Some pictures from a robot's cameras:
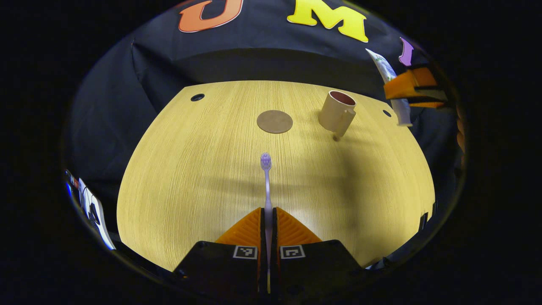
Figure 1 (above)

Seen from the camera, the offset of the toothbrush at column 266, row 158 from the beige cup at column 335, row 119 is 157 mm to the left, 98 mm down and 108 mm back.
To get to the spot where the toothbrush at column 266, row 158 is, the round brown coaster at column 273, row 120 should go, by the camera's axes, 13 mm to the left, 100 mm down and 150 mm back.
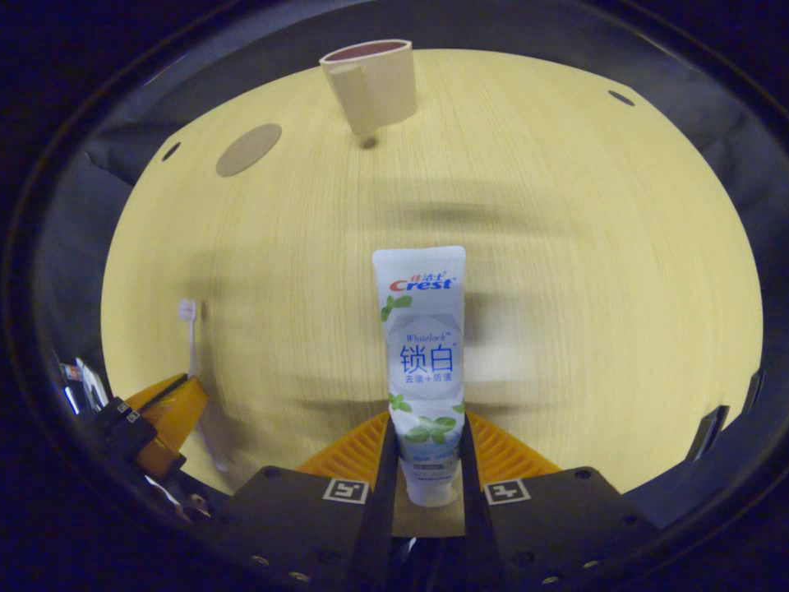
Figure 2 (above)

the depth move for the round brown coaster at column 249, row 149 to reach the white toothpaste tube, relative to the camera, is closer
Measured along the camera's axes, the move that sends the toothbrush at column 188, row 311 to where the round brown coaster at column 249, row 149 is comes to 10 mm to the right, 191 mm up and 23 mm forward.
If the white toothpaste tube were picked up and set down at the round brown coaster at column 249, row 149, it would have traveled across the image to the left.
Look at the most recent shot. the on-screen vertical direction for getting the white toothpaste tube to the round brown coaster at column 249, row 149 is up
